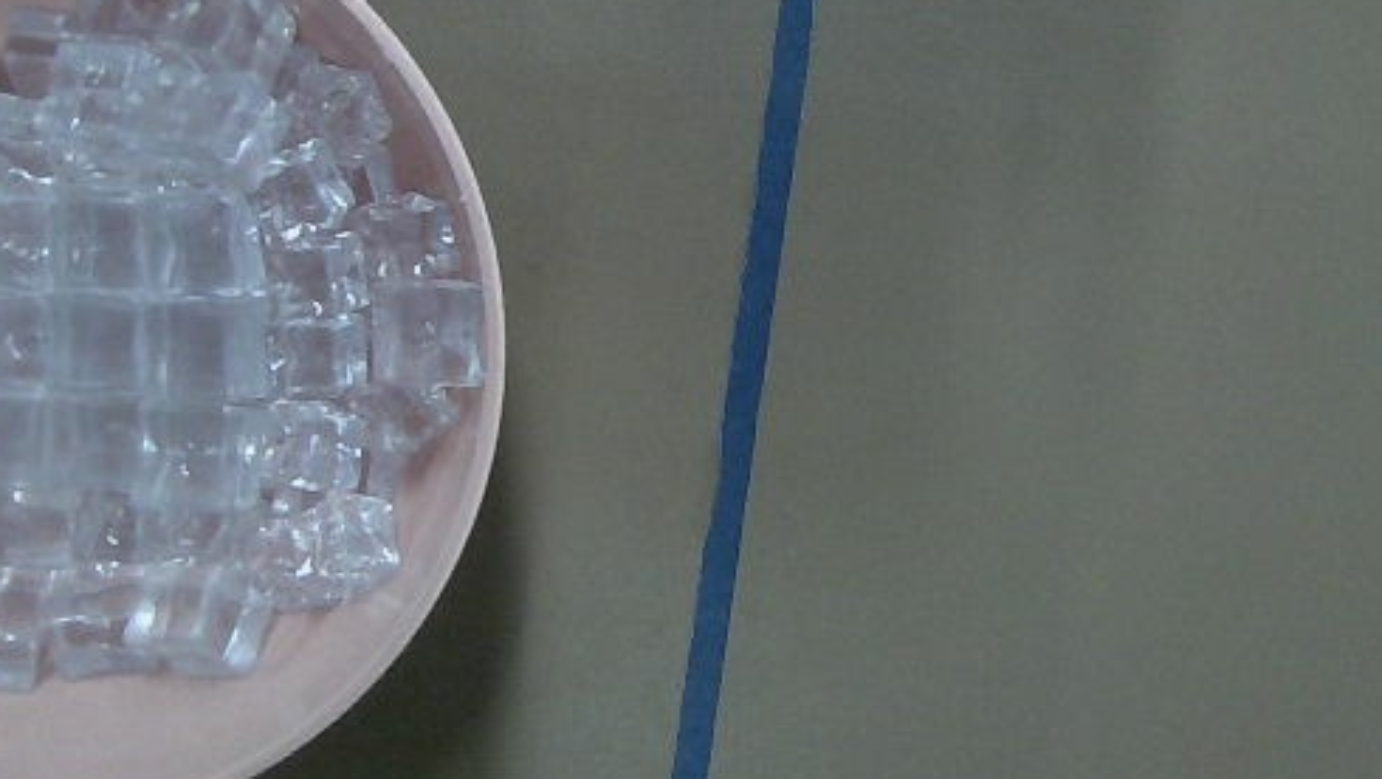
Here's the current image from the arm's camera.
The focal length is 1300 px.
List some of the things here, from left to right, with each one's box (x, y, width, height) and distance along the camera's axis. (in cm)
clear ice cube: [3, 6, 65, 93], 31.0 cm
clear ice cube: [45, 564, 116, 116], 30.8 cm
clear ice cube: [124, 564, 150, 113], 30.9 cm
clear ice cube: [147, 296, 127, 105], 30.1 cm
clear ice cube: [147, 404, 124, 107], 30.4 cm
clear ice cube: [245, 491, 155, 119], 31.1 cm
clear ice cube: [257, 138, 96, 102], 30.5 cm
clear ice cube: [262, 401, 102, 90], 31.0 cm
clear ice cube: [265, 231, 104, 88], 30.8 cm
clear ice cube: [271, 313, 96, 85], 30.9 cm
clear ice cube: [350, 192, 113, 90], 31.3 cm
clear ice cube: [372, 279, 113, 111], 30.7 cm

